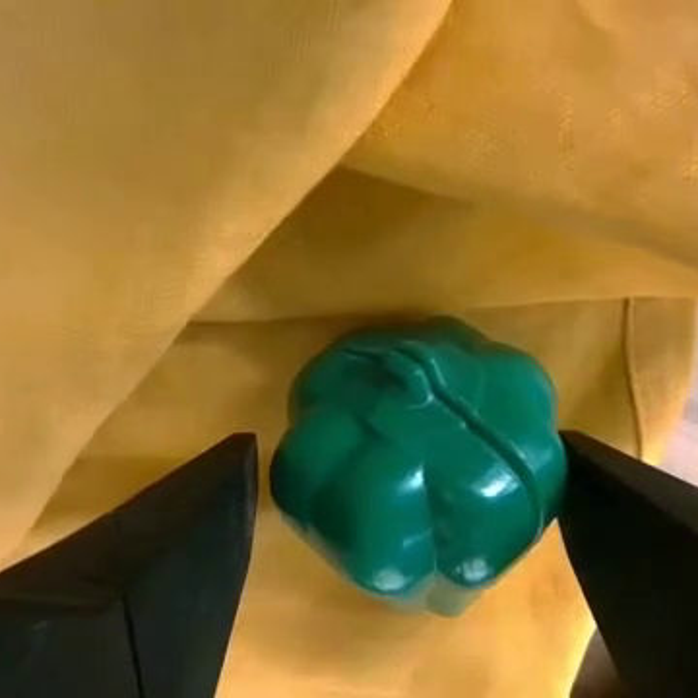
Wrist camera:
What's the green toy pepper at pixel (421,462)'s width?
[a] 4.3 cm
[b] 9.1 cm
[a]
